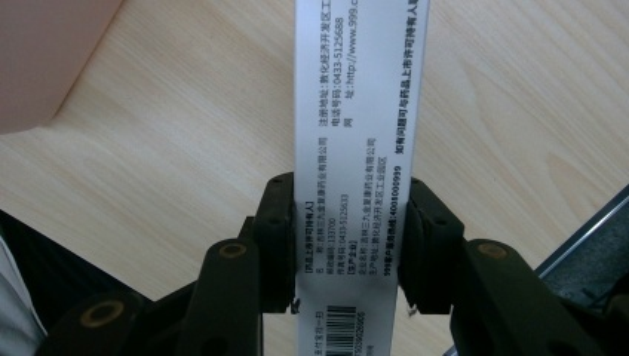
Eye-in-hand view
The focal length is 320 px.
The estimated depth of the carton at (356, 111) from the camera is 8.1 cm.
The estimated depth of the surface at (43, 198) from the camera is 21.2 cm.
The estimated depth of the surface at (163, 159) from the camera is 20.7 cm.
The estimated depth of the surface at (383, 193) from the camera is 8.6 cm.
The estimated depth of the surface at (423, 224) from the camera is 7.7 cm.
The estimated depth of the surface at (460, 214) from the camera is 22.1 cm.
